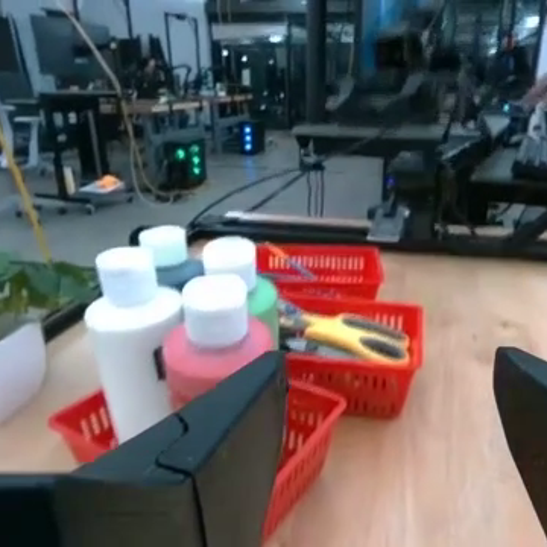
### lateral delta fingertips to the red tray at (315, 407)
It comes to 2.8 centimeters left.

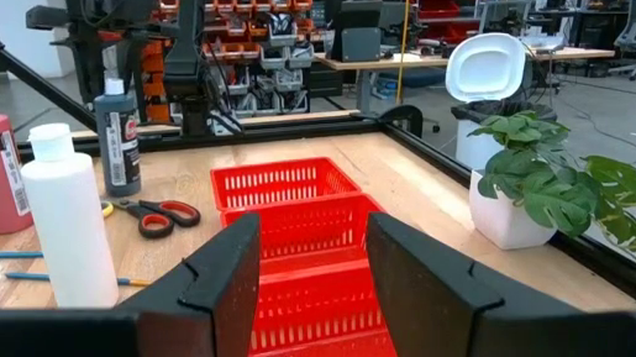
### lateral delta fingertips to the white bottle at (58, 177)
It comes to 16.8 centimeters left.

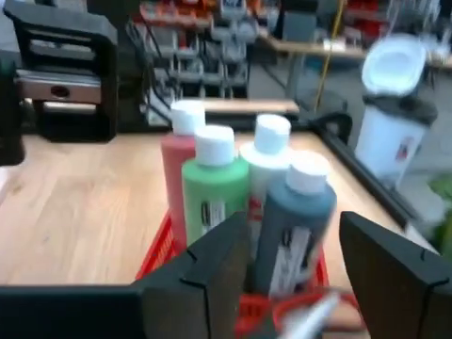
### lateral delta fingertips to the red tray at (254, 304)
It comes to 1.7 centimeters left.

